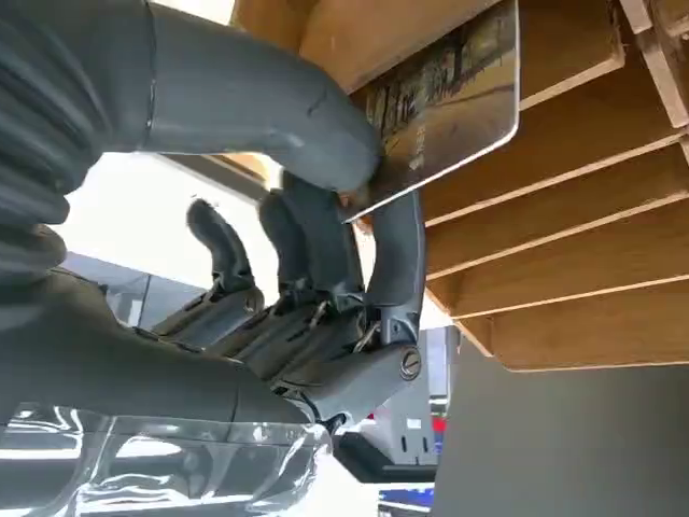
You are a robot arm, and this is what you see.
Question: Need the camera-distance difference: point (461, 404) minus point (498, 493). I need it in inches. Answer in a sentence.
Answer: The range offset of point (461, 404) beyond point (498, 493) is 1.8 inches.

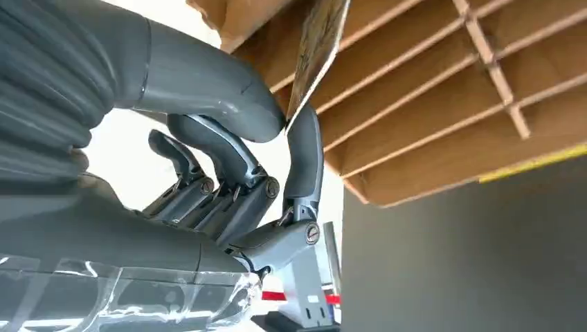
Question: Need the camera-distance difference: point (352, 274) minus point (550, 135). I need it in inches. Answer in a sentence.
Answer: The range offset of point (352, 274) beyond point (550, 135) is 5.1 inches.

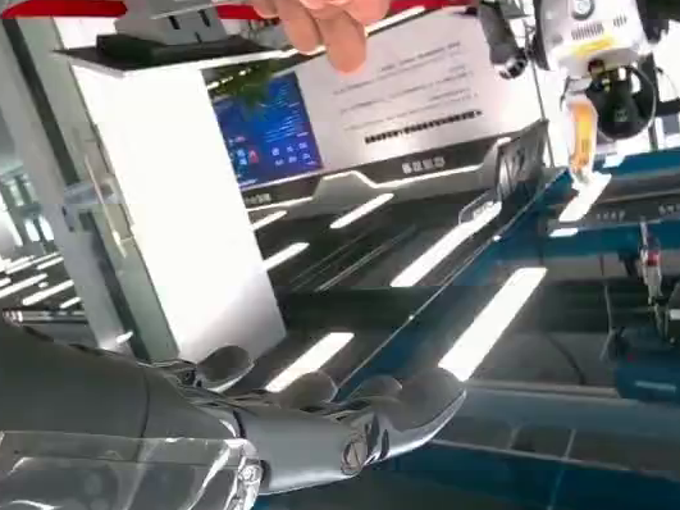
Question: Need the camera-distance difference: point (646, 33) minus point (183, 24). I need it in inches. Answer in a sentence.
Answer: The range offset of point (646, 33) beyond point (183, 24) is 8.4 inches.

